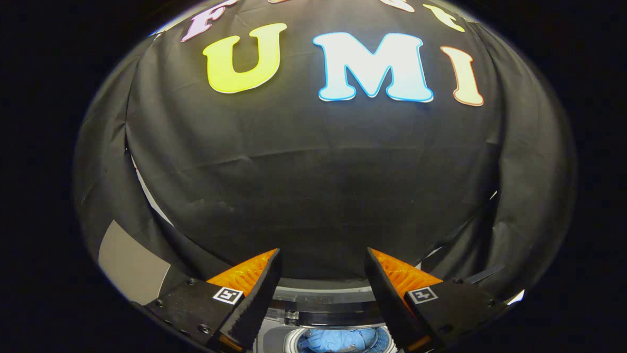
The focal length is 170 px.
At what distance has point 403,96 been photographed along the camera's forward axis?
0.416m

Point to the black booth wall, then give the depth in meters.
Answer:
(323,162), 0.570 meters

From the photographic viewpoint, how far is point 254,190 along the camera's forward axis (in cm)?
63.9

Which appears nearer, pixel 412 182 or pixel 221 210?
pixel 412 182

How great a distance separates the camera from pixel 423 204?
590 millimetres

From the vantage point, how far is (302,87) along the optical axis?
47.5 cm

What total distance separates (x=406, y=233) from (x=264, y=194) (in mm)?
653

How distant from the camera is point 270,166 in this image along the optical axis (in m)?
0.598

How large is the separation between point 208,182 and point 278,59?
584 millimetres

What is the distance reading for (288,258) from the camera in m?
0.799

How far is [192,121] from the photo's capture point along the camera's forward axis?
19.96 inches

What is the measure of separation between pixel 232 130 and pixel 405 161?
60.5cm

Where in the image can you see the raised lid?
[328, 297]

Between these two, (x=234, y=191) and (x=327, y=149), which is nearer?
(x=327, y=149)

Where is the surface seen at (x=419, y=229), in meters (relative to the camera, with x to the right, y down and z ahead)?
(0.492, 0.277, 0.662)

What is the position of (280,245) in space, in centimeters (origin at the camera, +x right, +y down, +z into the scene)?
(-16.1, 37.0, 74.9)

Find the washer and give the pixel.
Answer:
(274, 348)

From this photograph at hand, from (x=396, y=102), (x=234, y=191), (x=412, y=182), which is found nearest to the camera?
(x=396, y=102)

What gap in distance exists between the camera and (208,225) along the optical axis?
0.677m

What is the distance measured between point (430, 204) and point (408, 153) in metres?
0.294
